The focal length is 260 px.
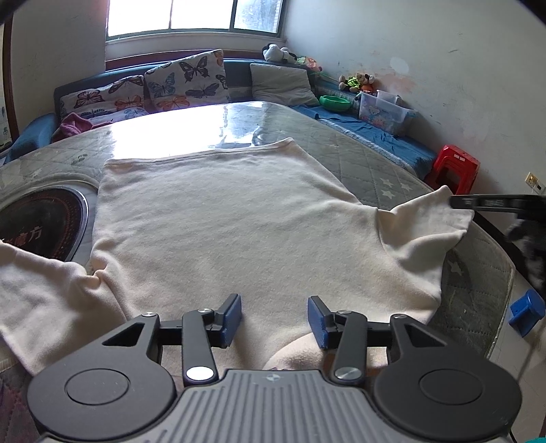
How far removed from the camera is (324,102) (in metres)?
1.91

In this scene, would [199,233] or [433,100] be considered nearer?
[199,233]

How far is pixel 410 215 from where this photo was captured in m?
0.26

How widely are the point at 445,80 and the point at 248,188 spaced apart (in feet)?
6.86

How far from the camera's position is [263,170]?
31.8 cm

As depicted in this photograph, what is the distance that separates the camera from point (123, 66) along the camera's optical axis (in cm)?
143.5

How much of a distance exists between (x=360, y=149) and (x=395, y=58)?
2.00 m

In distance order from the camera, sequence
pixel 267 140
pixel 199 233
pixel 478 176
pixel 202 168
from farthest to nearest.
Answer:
pixel 478 176
pixel 267 140
pixel 202 168
pixel 199 233

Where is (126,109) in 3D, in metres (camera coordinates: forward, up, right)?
(1.270, 0.839, -0.958)

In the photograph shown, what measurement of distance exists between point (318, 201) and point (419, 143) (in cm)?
197.9

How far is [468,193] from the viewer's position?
137.9 centimetres

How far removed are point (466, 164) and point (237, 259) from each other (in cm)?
177.3

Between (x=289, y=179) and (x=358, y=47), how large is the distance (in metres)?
2.43

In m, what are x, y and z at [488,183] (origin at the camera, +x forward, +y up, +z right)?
(1.379, 0.432, 1.627)

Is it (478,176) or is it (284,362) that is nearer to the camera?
(284,362)

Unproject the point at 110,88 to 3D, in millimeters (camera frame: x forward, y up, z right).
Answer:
(1179, 996, -1085)

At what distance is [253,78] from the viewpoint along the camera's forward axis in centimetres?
184.0

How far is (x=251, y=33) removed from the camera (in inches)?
88.06

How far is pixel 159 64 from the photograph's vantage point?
1378 millimetres

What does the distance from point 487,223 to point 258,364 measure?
7.175ft

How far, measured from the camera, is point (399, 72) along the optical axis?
1623mm

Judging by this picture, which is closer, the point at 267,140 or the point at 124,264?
the point at 124,264

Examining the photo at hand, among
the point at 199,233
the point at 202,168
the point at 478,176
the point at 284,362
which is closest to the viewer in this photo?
the point at 284,362
